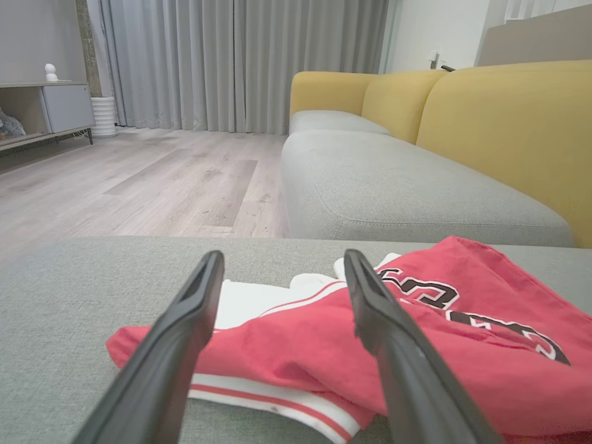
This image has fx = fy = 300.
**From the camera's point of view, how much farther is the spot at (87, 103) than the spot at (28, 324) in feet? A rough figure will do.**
Approx. 7 ft

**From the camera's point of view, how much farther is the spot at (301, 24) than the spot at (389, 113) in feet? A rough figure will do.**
Approx. 4 ft

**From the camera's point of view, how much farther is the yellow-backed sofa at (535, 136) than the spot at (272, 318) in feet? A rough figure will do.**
Approx. 2 ft

